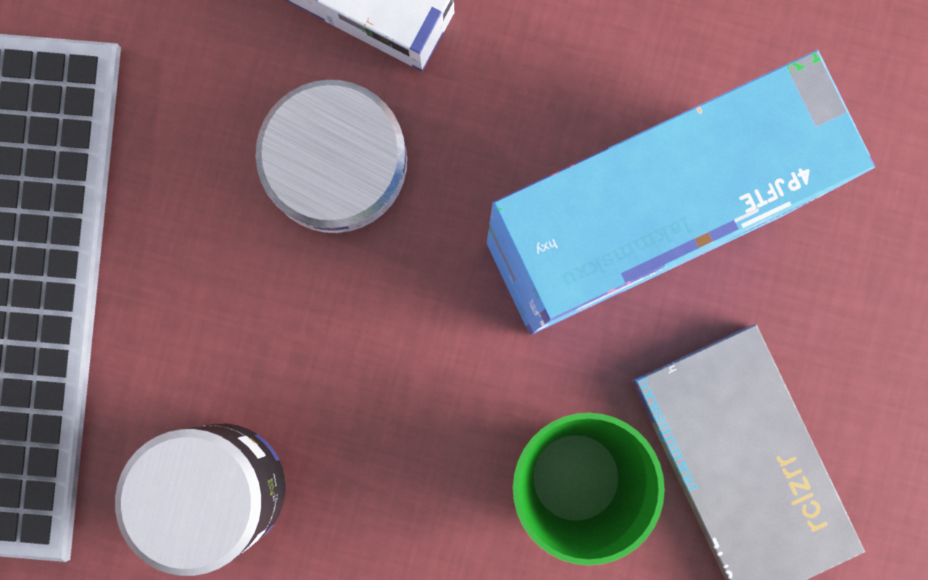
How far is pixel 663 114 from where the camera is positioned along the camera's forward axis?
848mm

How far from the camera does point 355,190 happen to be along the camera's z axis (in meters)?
0.810

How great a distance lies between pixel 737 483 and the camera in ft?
2.671

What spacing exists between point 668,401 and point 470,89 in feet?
0.709

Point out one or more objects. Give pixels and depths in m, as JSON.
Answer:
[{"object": "box", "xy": [747, 462], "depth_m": 0.815}]

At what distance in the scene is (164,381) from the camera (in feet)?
2.751

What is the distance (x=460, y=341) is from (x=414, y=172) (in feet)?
0.338

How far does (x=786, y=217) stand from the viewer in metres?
0.844

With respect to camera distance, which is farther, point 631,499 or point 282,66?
point 282,66

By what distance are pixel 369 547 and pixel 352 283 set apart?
15.4cm

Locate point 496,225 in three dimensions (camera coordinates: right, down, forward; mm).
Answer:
(16, -31, 693)

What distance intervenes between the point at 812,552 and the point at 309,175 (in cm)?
35.5

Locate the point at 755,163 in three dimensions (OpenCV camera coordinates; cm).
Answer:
(13.2, -5.7, 64.9)

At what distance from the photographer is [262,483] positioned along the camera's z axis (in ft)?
2.432

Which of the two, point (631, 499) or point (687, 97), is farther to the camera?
point (687, 97)

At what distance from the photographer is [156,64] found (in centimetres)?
85.1

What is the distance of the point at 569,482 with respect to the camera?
83.0cm
